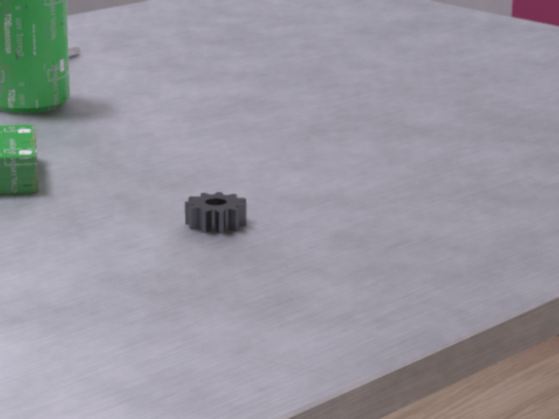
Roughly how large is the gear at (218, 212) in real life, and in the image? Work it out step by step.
Physical size ≈ 4.3 cm
Edges: (185, 212), (246, 212)
Size in the image = 246 - 185 = 61 px
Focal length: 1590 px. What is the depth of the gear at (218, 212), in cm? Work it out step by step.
Depth = focal length · physical size / size in the image = 1590 · 4.3 / 61 = 112.1 cm
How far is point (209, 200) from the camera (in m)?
1.14
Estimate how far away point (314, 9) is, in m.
1.81
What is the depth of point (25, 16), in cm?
136.4
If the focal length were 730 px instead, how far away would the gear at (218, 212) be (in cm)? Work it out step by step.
Depth = focal length · physical size / size in the image = 730 · 4.3 / 61 = 51.5 cm
